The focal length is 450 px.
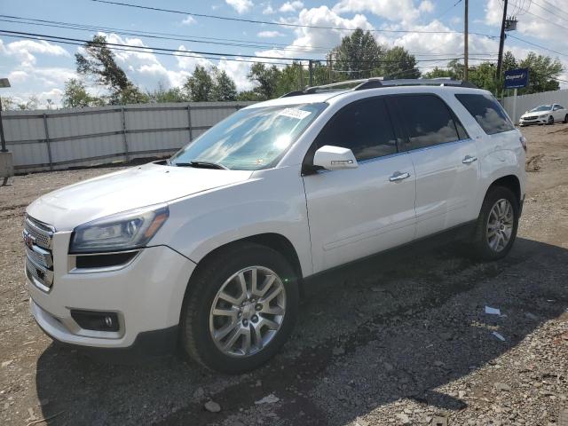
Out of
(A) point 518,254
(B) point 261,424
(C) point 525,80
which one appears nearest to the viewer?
(B) point 261,424

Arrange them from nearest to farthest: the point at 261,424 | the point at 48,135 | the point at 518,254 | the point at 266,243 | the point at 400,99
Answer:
the point at 261,424, the point at 266,243, the point at 400,99, the point at 518,254, the point at 48,135

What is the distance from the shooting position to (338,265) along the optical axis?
3.36 metres

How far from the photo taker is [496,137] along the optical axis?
462cm

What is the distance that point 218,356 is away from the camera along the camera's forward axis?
9.08 ft

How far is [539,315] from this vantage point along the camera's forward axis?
143 inches

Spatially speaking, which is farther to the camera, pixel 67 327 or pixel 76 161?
pixel 76 161

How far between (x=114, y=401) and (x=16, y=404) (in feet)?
1.97

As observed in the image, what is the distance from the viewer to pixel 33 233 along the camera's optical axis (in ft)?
9.29

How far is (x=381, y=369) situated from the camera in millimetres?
2951

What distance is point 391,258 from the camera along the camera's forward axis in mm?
3756

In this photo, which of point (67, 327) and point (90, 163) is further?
point (90, 163)

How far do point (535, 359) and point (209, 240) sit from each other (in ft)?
7.52

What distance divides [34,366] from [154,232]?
1.55 meters

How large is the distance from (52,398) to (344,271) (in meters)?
2.10

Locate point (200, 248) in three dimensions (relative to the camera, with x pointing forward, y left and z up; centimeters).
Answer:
(259, 48, -20)

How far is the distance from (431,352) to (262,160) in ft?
5.83

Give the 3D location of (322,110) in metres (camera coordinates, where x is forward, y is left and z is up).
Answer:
(3.42, -0.29, 0.77)

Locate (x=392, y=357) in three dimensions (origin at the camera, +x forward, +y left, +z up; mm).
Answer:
(3090, -743, -985)

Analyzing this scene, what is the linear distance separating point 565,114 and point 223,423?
1362 inches

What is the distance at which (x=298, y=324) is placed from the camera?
3600 millimetres

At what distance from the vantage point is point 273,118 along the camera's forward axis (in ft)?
12.0

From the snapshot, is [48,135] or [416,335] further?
[48,135]
